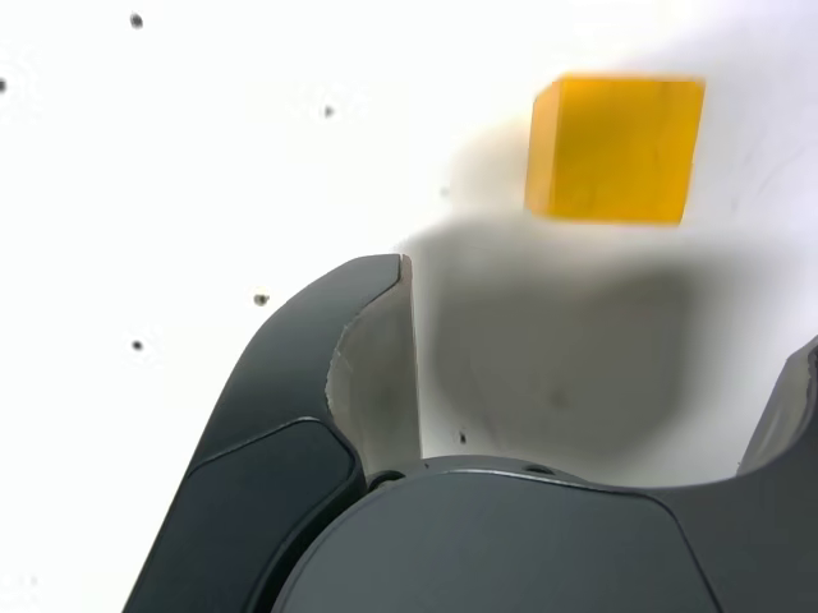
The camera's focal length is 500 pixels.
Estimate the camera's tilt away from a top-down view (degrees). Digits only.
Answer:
14
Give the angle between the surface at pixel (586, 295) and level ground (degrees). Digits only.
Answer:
0
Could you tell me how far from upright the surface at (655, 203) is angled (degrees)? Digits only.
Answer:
89
